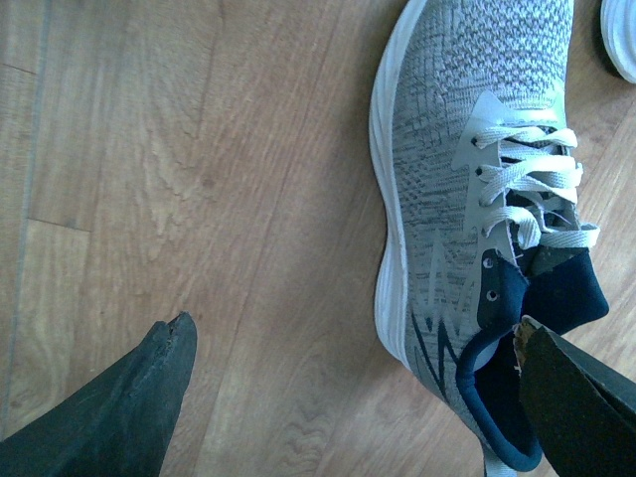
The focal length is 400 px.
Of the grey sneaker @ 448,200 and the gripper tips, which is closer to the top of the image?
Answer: the grey sneaker @ 448,200
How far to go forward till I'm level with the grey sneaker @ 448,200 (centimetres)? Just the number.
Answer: 10.4
